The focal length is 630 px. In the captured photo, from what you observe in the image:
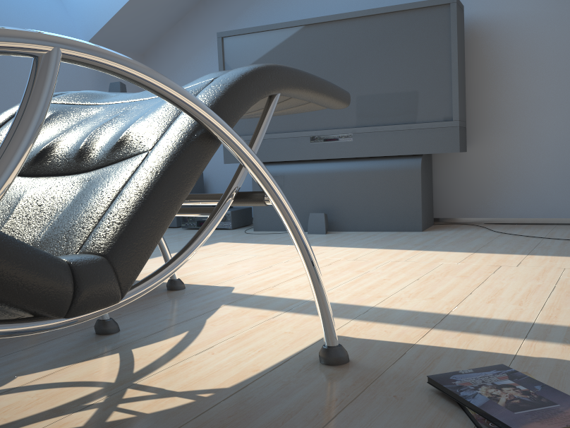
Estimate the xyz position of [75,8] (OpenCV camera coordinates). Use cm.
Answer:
(-169, -166, 501)

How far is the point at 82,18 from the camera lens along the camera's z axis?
4986 mm

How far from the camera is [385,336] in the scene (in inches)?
68.2

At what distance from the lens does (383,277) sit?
2583 millimetres

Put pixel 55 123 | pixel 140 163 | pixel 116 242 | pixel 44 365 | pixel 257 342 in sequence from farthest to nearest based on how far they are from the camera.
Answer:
pixel 257 342 > pixel 44 365 > pixel 55 123 > pixel 140 163 > pixel 116 242

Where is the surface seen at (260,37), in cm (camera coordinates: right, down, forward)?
(-17, -125, 442)

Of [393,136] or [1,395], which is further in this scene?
[393,136]

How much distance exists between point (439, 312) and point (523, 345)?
39cm

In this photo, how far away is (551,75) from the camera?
402cm

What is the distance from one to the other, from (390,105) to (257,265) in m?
1.65

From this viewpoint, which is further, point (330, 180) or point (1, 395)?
point (330, 180)

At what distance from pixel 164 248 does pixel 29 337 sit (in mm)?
689

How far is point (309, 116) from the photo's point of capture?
170 inches

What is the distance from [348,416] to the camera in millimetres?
1207

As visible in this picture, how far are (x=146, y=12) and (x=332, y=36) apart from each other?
169cm

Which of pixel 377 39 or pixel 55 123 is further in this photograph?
pixel 377 39

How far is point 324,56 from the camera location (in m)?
4.24

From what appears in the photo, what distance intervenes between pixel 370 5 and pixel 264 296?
295 centimetres

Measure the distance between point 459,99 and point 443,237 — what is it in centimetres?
90

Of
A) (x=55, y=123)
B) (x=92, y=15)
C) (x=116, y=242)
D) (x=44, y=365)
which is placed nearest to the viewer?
(x=116, y=242)

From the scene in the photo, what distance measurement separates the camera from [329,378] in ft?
4.66

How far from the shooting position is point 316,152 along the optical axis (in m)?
4.32

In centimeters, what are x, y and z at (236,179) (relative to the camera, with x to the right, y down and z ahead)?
(-10, -7, 127)
